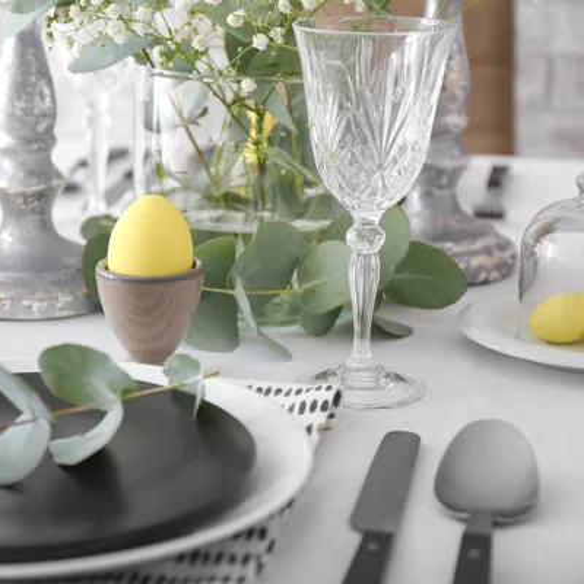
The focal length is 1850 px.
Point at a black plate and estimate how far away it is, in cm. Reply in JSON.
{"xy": [53, 497], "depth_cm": 77.9}
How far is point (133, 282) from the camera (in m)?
0.966
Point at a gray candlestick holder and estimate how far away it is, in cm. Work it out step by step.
Position in the image: (25, 206)
Opposite edges: (16, 317), (34, 22)
Size in the image = √((34 - 16)² + (317 - 22)²) = 296 px
Physical size ≈ 17.9 cm
Depth = focal length × physical size / size in the image = 1850 × 17.9 / 296 = 111.9 cm
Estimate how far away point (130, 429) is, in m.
0.837
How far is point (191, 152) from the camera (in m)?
1.092
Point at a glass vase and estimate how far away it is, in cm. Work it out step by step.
Position in the image: (227, 151)
Opposite edges: (136, 102), (337, 208)
Size in the image = √((337 - 136)² + (208 - 102)²) = 227 px
Physical size ≈ 13.3 cm
Depth = focal length × physical size / size in the image = 1850 × 13.3 / 227 = 108.4 cm
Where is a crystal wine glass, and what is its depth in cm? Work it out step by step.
Position in the image: (370, 156)
Opposite edges: (367, 408), (373, 16)
Size in the image = √((373 - 367)² + (408 - 16)²) = 392 px
Physical size ≈ 20.3 cm
Depth = focal length × physical size / size in the image = 1850 × 20.3 / 392 = 95.8 cm
